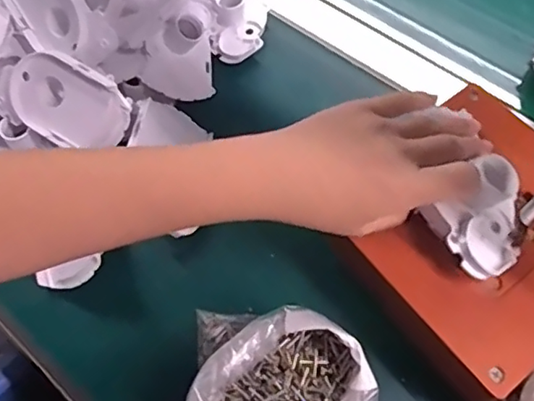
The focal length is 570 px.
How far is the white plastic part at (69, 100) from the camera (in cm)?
43.9
